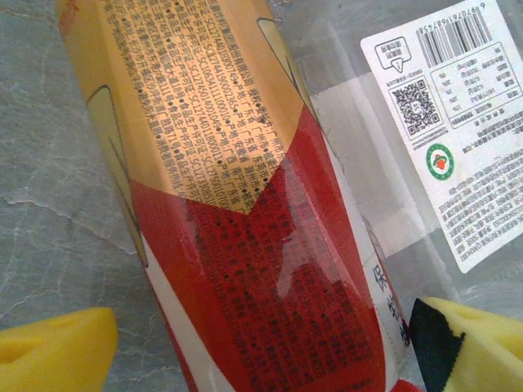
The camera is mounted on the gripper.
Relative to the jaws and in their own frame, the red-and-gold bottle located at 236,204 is 0.6 cm left, 3.6 cm up and 0.1 cm forward.
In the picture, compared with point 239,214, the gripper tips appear lower.
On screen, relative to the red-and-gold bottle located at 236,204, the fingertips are lower.
